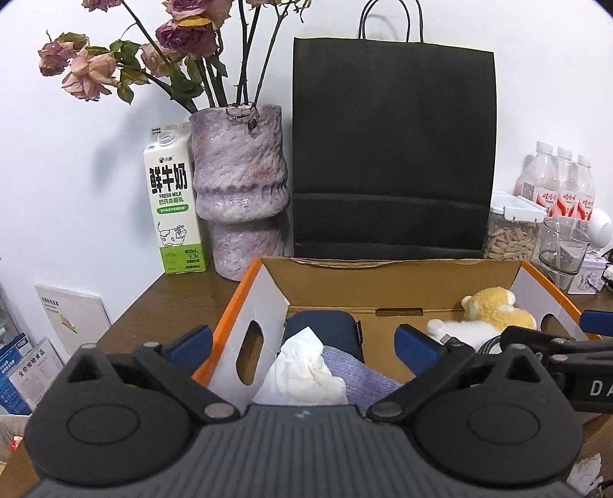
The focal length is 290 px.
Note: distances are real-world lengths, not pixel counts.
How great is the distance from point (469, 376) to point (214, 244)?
378 millimetres

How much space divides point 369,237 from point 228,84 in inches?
10.20

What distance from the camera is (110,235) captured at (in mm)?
544

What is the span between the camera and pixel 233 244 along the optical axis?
379 millimetres

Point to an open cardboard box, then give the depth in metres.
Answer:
(390, 266), 0.298 metres

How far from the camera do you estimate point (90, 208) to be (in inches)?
20.63

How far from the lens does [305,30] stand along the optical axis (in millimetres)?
336

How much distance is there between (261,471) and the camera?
0.133ft

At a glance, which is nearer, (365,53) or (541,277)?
(541,277)

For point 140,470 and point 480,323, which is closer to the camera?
point 140,470

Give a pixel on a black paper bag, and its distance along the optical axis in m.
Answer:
(390, 145), 0.306 m

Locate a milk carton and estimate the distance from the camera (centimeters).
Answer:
(174, 203), 38.4 centimeters

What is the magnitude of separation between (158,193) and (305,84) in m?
0.253

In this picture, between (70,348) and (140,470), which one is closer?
(140,470)

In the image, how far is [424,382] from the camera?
7.0 centimetres

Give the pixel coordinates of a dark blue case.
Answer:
(322, 325)

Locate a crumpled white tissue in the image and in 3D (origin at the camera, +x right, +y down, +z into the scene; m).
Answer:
(302, 367), at (-0.001, 0.073, 0.179)

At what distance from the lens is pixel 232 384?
178 mm

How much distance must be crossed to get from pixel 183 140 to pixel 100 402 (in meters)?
0.386

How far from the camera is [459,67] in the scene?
24.3 centimetres

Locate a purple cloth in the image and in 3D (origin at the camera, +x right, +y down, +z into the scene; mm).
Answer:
[364, 377], at (46, 92, 202)

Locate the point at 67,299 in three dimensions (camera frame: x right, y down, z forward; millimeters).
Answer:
(-742, 135, 664)

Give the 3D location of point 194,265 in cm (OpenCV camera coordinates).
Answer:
(-17.2, 1.3, 42.7)
